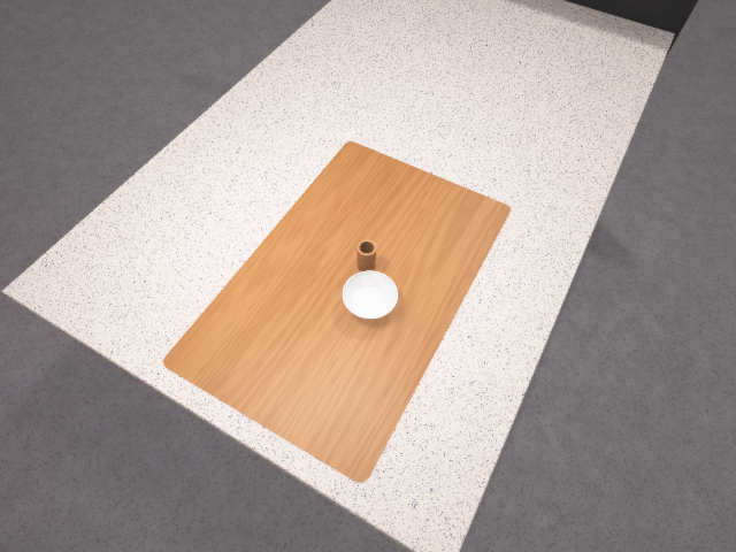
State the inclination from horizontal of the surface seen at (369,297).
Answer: 0 degrees
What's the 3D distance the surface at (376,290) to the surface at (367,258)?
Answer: 67 mm
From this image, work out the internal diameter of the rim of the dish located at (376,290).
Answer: 98 mm
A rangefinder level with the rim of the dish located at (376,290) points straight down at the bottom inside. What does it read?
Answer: 29 mm
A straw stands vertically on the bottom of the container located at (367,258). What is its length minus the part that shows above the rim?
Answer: 60 mm
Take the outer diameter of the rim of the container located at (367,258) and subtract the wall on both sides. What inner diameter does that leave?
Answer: 28 mm
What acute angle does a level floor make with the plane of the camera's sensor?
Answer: 33 degrees
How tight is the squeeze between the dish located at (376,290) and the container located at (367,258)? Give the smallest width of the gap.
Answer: 15 mm
